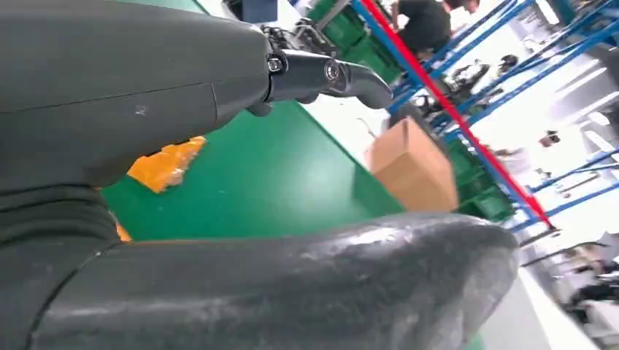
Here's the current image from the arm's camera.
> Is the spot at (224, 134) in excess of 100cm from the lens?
no
